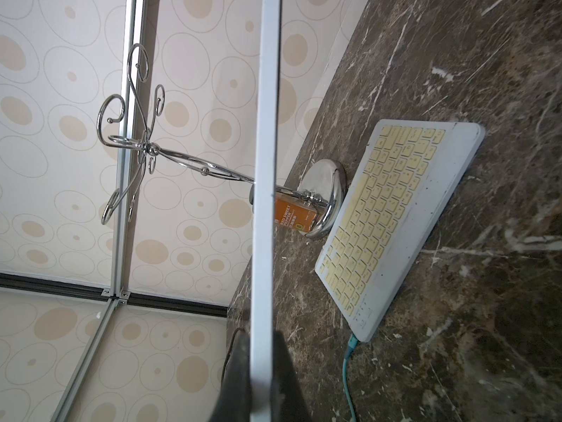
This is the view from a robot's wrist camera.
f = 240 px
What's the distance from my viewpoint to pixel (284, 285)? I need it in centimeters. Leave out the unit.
52.1
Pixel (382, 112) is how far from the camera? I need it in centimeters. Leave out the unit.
36.6
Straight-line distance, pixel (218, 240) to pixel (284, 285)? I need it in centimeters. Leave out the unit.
35.7
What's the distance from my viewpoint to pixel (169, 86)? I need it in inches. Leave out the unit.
20.9
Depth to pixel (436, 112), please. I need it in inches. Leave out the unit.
11.1
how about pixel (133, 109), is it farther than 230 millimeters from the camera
yes
